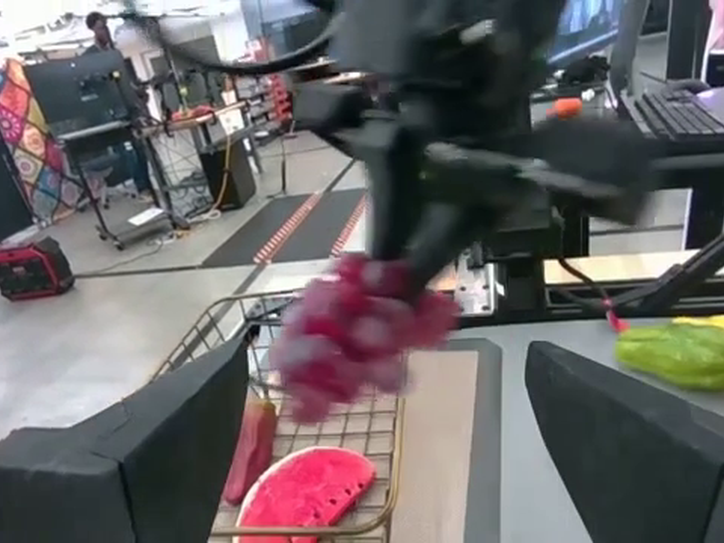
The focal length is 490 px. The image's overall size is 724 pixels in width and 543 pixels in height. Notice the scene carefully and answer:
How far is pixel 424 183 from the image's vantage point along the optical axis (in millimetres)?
219

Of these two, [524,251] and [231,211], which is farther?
[231,211]

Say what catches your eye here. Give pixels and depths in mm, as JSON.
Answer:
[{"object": "watermelon slice", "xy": [309, 490], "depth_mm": 393}, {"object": "red chilli", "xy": [254, 447], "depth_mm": 441}]

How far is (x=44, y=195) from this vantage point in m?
4.349

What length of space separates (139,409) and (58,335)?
338.1 cm

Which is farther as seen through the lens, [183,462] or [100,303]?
[100,303]

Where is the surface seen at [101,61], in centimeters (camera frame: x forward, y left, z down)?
(364.7, 199.0, -160.9)

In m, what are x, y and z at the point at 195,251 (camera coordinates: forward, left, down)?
(3.608, 1.248, -0.152)

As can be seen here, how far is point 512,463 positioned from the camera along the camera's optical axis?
414 millimetres

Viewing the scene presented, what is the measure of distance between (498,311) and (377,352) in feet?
1.321

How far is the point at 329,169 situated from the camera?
473.4 cm

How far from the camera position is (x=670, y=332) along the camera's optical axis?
464mm

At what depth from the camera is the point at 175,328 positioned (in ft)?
8.854

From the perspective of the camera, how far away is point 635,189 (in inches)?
7.57

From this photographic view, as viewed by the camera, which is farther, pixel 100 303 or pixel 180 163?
pixel 180 163

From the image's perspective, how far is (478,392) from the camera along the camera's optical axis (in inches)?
19.56

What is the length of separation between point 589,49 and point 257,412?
1.003 metres

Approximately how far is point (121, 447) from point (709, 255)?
1.997 ft
